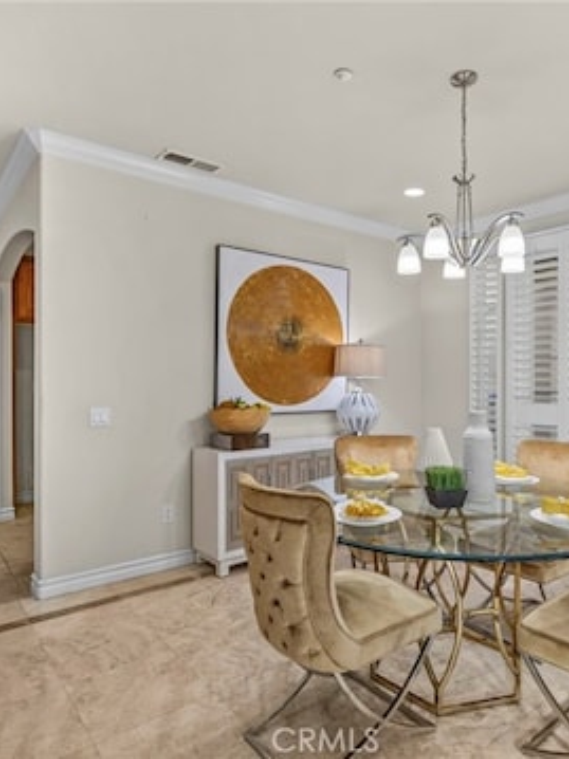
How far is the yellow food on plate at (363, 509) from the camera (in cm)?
208.6
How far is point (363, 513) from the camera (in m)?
2.055
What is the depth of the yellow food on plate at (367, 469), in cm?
271.9
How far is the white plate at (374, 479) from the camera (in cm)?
266.4
